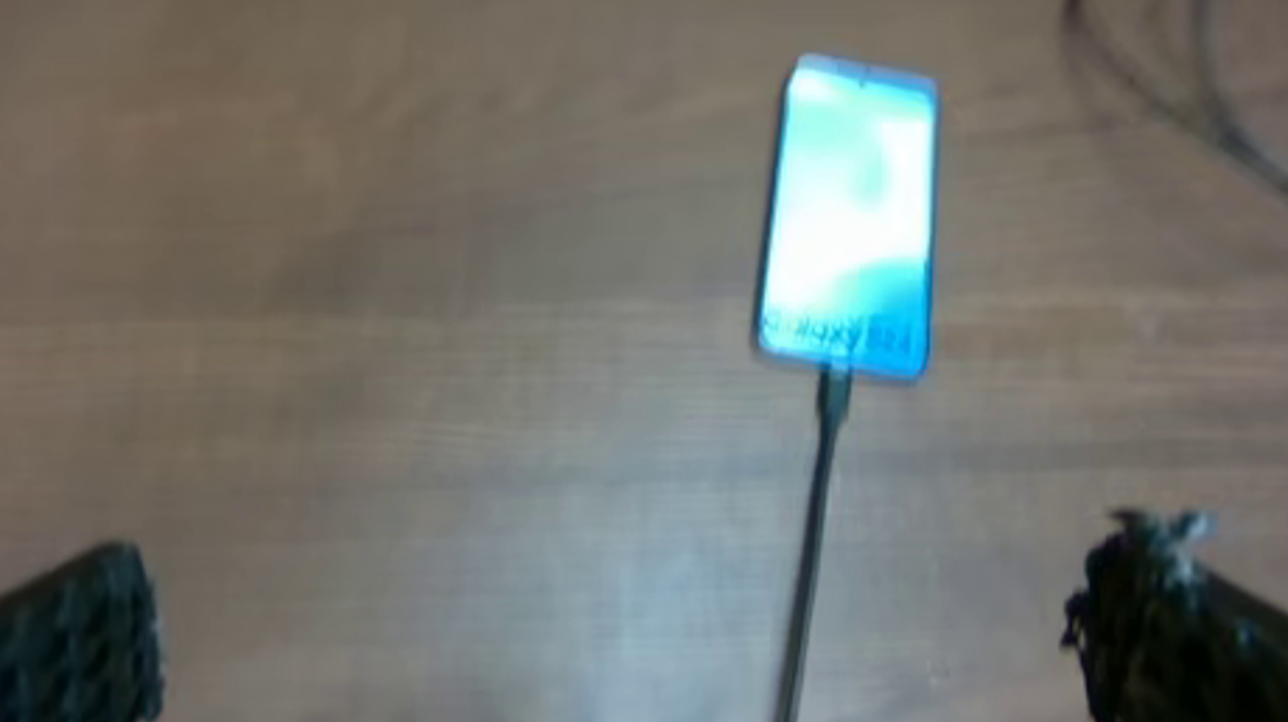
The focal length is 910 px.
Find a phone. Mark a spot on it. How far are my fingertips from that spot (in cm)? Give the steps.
Where the fingertips would meet: pixel (584, 592), depth ≈ 9.5 cm
Phone: pixel (844, 314), depth ≈ 40.0 cm
Ahead = object depth − fingertip depth = 40.0 − 9.5 = 30.5 cm
Right of the fingertips ≈ 11.1 cm
Down from the fingertips ≈ -1.4 cm
Total distance = √(ahead² + right² + down²) = √(30.5² + 11.1² + (-1.4)²) = 32.5 cm
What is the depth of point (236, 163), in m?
0.428
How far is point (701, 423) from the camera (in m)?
0.382
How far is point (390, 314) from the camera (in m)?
0.397
